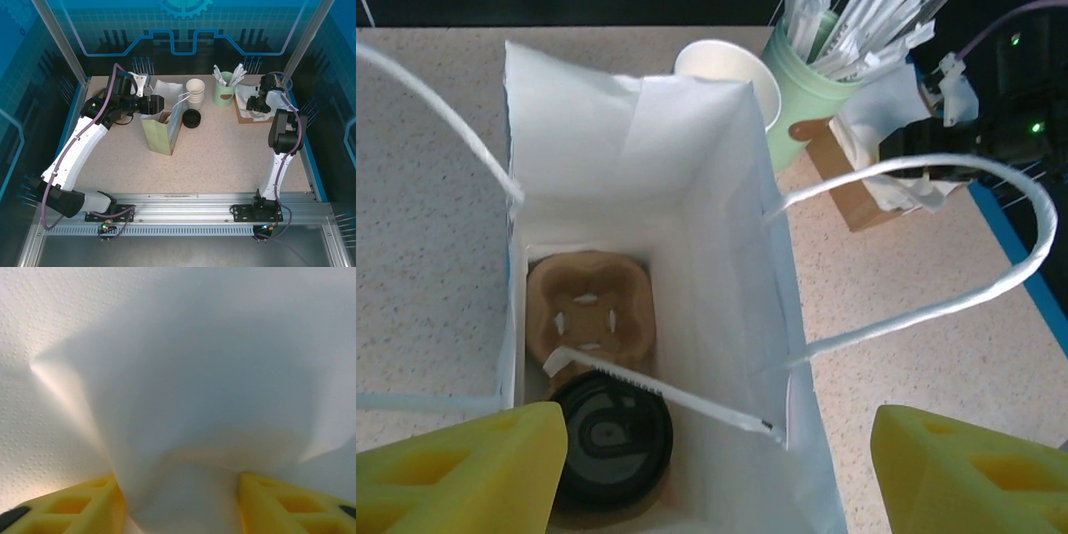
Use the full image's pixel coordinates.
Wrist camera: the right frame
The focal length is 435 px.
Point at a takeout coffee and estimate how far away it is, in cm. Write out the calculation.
Location: (614, 454)
Endpoints: (611, 377), (617, 509)
Size in pixels = sqrt((617 - 611)^2 + (509 - 377)^2) = 132 px
True size: about 7.9 cm
Distance from the camera = focal length * true size / size in pixels = 435 * 7.9 / 132 = 26.0 cm
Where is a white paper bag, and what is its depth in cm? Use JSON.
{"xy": [635, 146], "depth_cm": 23.1}
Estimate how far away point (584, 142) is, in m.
0.221
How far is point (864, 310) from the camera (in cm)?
52.4
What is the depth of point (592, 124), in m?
0.209
